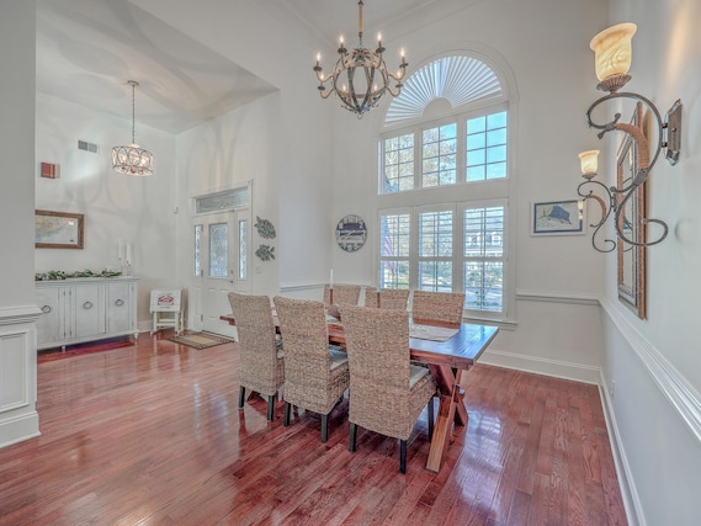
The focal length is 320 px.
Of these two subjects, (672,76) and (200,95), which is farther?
(200,95)

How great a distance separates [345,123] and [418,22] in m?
1.61

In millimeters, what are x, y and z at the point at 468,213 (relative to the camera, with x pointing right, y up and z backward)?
(1482, 622, -4177)

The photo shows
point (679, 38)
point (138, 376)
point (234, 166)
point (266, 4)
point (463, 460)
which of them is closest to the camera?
point (679, 38)

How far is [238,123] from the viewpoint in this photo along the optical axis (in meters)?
4.91

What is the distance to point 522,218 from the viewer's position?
3.84 metres

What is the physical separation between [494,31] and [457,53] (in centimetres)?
45

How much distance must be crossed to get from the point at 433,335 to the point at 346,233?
301 centimetres

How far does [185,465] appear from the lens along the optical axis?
1.98 meters

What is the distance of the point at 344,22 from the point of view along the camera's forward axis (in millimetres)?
4587

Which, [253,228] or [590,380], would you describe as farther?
[253,228]

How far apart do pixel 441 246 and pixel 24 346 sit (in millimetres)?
4204

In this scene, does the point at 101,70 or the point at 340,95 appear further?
the point at 101,70

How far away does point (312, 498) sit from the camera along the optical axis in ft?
5.77

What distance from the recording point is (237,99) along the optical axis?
4.65 m

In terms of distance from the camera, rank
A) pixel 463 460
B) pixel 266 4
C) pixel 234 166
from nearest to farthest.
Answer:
pixel 463 460
pixel 266 4
pixel 234 166

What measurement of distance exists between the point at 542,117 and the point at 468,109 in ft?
2.79

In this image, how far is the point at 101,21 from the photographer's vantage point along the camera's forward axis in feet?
10.0

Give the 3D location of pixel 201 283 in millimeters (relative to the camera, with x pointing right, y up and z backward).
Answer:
(-2606, -365, -5521)

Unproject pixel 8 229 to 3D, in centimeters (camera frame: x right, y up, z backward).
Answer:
(-234, 23, -210)

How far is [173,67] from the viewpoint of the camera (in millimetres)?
3827

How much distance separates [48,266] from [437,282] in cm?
547

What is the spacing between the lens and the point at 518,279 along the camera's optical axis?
3875 millimetres
